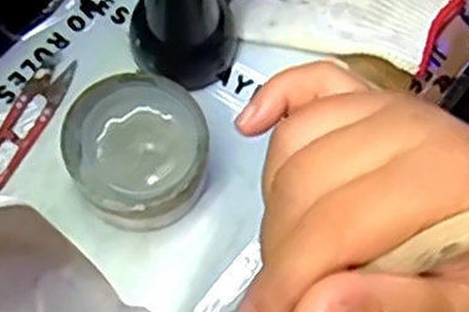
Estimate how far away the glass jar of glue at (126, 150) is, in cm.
43.7
